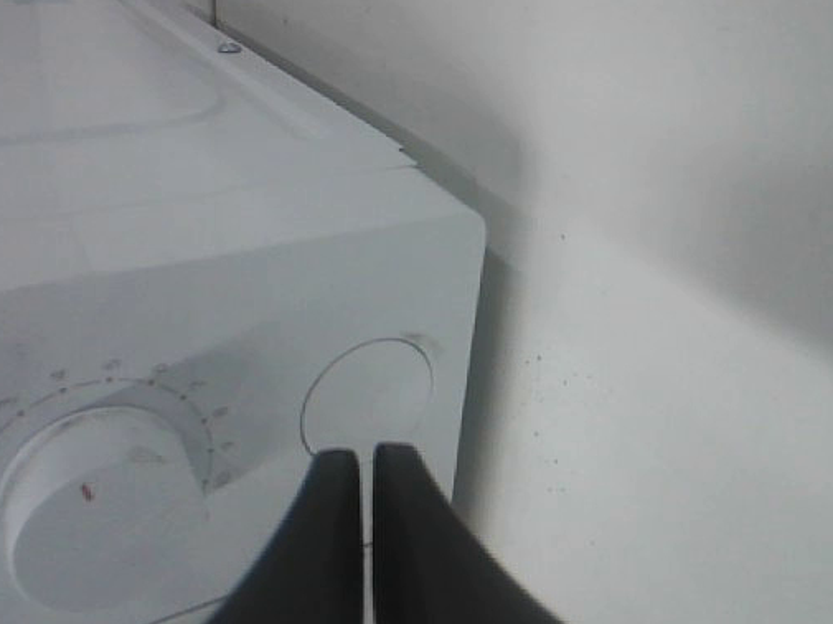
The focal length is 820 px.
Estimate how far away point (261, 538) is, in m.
0.197
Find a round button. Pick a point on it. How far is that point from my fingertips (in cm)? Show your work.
Where the fingertips would meet: at (348, 508), depth ≈ 12.0 cm
Round button: at (103, 496), depth ≈ 15.1 cm
Forward = object depth - fingertip depth = 15.1 - 12.0 = 3.1 cm
Right of the fingertips ≈ -4.5 cm
Down from the fingertips ≈ 0.6 cm
Total distance = √(forward² + right² + down²) = √(3.1² + (-4.5)² + 0.6²) = 5.5 cm
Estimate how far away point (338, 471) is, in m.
0.107
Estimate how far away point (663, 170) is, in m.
0.164
